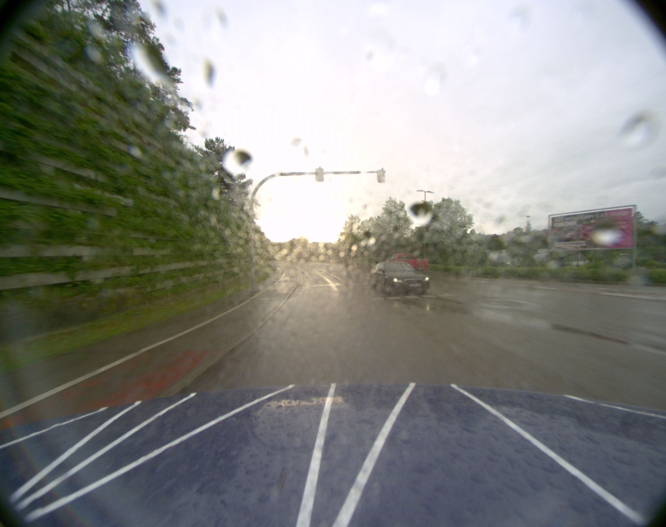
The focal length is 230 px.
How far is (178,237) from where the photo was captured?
9686mm

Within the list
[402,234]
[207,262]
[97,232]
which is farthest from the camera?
[402,234]

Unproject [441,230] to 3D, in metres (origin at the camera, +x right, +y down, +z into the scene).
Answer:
(11.42, -3.80, 25.04)

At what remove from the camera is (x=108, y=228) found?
6.60m

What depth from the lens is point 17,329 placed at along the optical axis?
4277 mm

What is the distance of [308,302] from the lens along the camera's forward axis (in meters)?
9.54

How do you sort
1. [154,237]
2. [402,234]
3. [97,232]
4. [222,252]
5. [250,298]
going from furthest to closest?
[402,234] → [222,252] → [250,298] → [154,237] → [97,232]

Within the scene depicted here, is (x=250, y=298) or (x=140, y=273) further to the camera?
(x=250, y=298)

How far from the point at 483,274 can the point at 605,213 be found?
675cm

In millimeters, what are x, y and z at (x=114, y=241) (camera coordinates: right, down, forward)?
(-6371, -707, 6793)

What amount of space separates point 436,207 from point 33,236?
93.2ft

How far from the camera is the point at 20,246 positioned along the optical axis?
15.3ft

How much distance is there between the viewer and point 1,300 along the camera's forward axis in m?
4.52

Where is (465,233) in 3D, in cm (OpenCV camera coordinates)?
(1297, -322, 2316)

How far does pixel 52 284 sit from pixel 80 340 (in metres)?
1.37

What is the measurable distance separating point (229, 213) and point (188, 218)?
33.4 ft

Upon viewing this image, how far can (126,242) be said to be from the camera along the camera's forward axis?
279 inches

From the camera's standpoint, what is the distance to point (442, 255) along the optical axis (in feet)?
76.2

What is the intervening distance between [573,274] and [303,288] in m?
15.1

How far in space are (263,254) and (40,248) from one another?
24054mm

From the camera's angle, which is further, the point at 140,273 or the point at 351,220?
the point at 351,220

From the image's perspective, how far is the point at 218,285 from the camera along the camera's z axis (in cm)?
1229

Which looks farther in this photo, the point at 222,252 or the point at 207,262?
the point at 222,252
